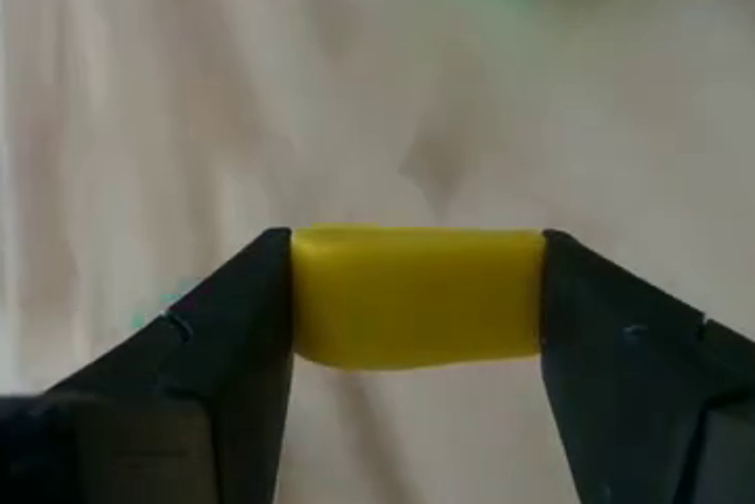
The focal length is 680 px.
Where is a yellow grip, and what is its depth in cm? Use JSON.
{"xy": [418, 297], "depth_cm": 9.2}
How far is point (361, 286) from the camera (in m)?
0.09
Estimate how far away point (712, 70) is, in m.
0.29
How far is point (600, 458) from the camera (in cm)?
8.1
